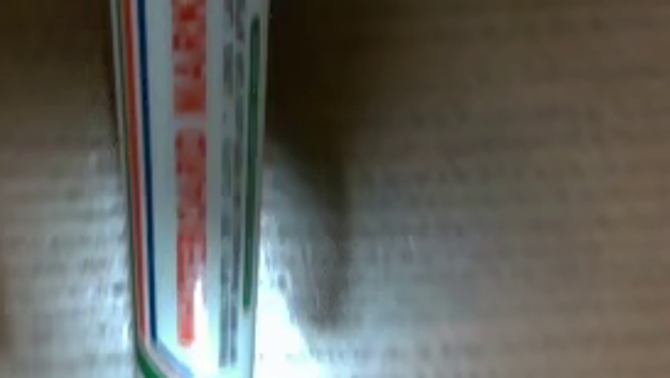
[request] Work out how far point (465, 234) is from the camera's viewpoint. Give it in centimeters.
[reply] 10
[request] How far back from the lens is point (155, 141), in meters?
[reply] 0.08
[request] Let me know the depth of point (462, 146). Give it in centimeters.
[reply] 10
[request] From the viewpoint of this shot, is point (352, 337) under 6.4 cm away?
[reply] No
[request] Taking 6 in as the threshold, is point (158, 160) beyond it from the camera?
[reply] No
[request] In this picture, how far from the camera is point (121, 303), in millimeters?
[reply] 99
